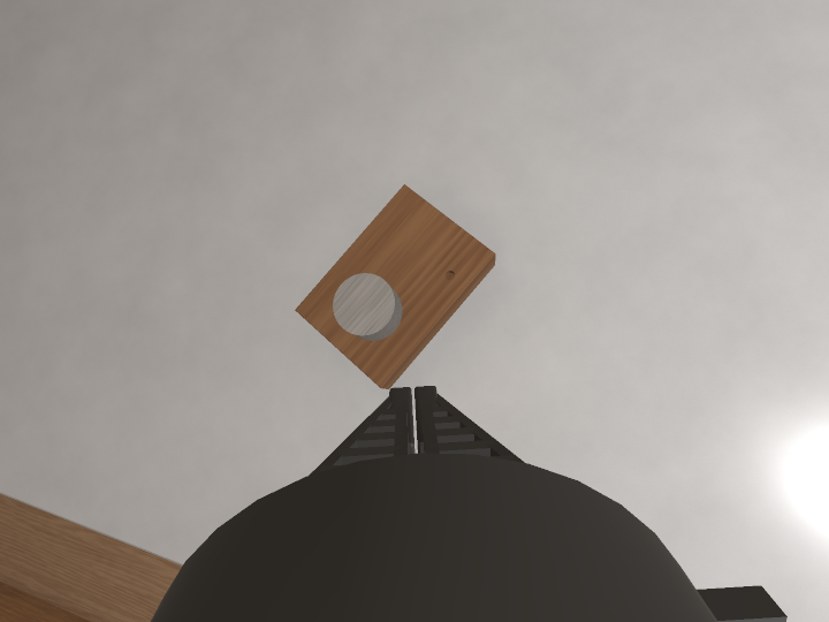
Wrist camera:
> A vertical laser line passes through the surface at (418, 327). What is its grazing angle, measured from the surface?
90°
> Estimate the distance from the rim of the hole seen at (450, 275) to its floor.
0.2 inches
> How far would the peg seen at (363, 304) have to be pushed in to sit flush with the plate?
1.1 inches
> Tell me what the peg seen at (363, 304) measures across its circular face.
1.6 inches
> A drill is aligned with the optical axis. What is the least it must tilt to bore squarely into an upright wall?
76°
